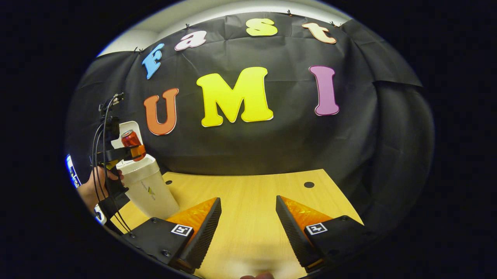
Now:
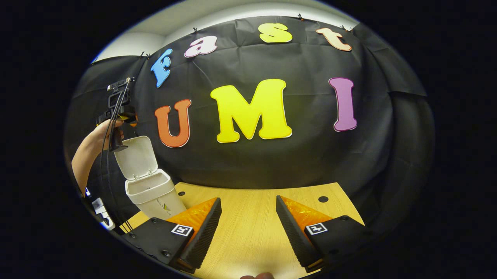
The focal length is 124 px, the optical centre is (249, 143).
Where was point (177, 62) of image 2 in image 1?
[167, 55]
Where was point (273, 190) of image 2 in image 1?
[258, 176]
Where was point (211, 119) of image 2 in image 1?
[196, 105]
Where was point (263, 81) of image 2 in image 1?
[245, 68]
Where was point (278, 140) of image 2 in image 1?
[260, 122]
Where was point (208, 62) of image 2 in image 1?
[196, 54]
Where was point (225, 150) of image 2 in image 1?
[209, 135]
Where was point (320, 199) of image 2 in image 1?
[305, 184]
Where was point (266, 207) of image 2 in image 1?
[251, 193]
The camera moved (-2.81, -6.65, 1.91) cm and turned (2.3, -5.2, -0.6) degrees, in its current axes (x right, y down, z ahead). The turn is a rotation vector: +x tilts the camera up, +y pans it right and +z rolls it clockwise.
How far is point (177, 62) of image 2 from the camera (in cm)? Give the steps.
Same point in image 1: (167, 55)
Lens distortion: too large to triangulate
Depth by eye ~ 53.5 cm
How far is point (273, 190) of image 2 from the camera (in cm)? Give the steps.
Same point in image 1: (258, 176)
Lens distortion: too large to triangulate
Depth by eye ~ 67.2 cm
